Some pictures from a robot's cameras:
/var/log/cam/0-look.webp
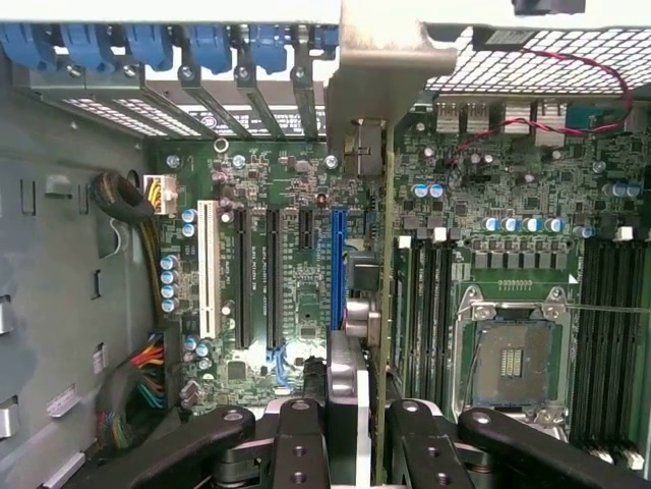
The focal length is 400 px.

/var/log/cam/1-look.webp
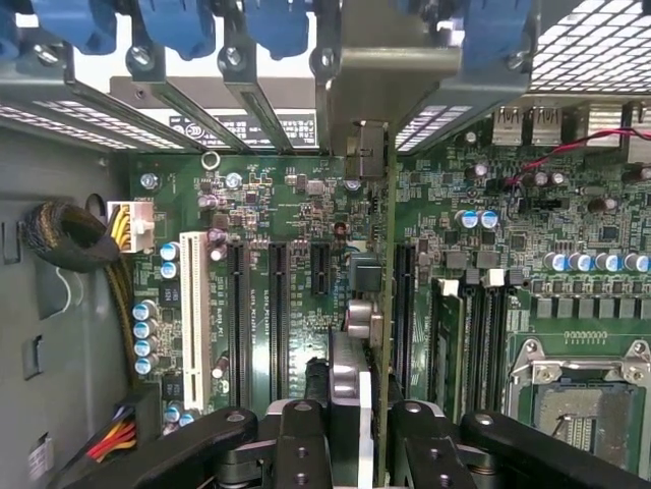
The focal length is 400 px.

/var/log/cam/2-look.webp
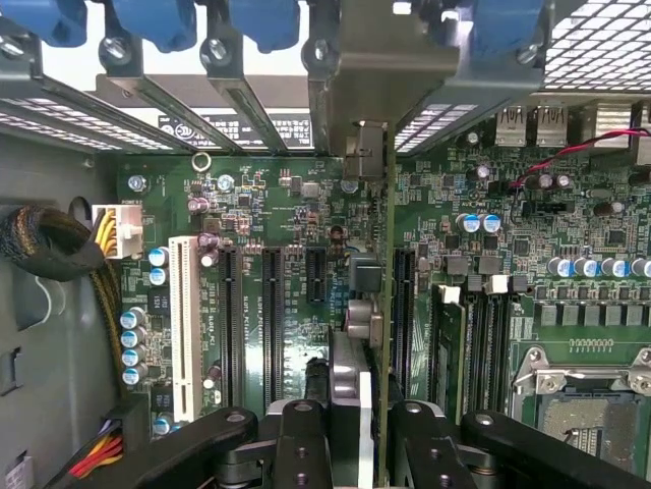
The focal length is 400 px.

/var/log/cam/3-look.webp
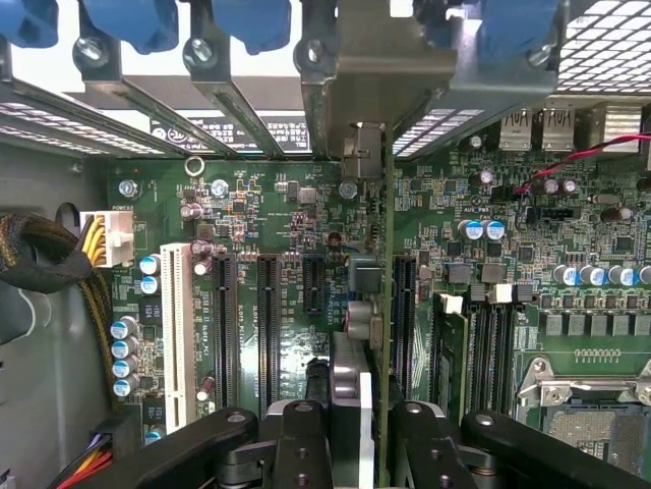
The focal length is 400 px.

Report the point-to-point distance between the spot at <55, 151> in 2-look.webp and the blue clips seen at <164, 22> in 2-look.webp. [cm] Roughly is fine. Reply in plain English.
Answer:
Straight line: 12 centimeters.
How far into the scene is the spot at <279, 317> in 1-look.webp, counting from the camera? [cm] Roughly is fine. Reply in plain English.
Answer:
20 centimeters, roughly.
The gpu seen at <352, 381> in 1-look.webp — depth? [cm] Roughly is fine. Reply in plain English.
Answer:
It's 12 centimeters away.
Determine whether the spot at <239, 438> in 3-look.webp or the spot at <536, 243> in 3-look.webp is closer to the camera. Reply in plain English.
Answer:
The spot at <239, 438> in 3-look.webp is closer.
